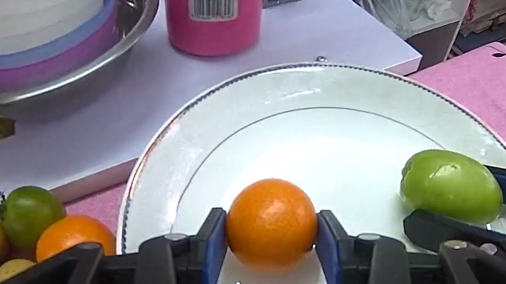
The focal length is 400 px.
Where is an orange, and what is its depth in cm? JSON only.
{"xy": [272, 226], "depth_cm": 13.2}
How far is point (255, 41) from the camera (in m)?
0.263
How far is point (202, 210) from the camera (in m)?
0.179
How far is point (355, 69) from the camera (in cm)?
23.2
